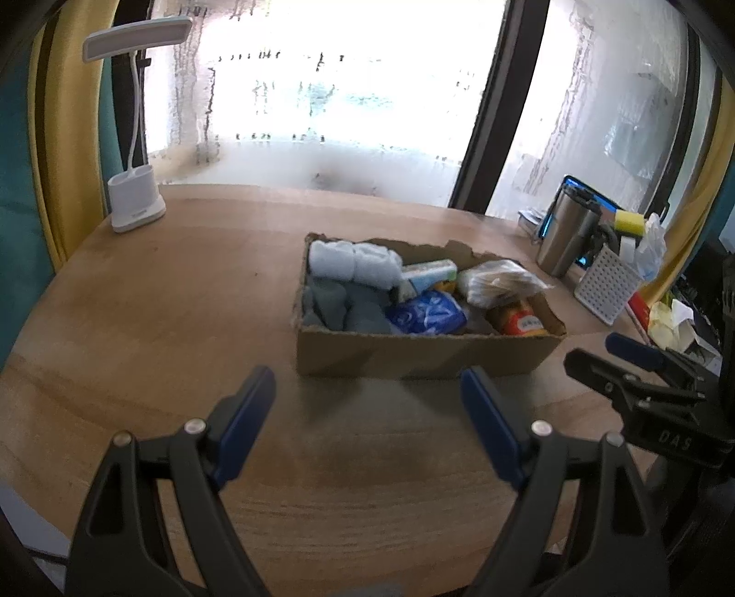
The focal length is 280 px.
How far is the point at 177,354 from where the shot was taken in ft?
0.706

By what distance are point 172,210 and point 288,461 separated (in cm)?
43.3

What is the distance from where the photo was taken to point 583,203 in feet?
1.136

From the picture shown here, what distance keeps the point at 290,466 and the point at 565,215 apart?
0.521 metres

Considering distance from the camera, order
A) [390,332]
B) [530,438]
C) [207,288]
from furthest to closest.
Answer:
[207,288], [390,332], [530,438]

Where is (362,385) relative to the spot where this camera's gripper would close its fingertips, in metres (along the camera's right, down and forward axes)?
(-0.003, 0.041, 0.108)

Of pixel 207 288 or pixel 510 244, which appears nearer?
pixel 207 288

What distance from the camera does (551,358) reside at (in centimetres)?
29.9

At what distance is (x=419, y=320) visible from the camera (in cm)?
24.9

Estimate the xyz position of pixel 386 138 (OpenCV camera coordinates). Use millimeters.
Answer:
(41, -327, 515)

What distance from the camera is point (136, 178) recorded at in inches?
12.23

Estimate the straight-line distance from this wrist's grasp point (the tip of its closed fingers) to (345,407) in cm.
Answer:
10.6

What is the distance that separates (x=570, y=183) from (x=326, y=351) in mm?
617

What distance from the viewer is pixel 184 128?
0.426m

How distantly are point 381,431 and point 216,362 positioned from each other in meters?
0.155

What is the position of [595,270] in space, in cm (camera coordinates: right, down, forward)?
(39.2, -4.6, 36.3)

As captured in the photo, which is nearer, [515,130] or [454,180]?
[515,130]

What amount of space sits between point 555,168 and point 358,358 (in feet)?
2.245

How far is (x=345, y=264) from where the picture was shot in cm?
24.3

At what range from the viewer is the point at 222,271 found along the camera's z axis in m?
0.304

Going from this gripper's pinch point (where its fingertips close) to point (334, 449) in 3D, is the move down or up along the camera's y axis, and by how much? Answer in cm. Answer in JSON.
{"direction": "down", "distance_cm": 8.1}

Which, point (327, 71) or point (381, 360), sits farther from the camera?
point (327, 71)

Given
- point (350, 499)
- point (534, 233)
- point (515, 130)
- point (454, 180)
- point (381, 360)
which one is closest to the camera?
point (350, 499)

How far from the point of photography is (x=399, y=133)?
510 millimetres

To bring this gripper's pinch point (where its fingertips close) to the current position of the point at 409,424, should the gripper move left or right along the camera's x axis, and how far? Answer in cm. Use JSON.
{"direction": "right", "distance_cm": 3.6}

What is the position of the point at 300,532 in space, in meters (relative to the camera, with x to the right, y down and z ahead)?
(-0.045, 0.161, 0.139)

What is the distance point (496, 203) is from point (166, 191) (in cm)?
72.7
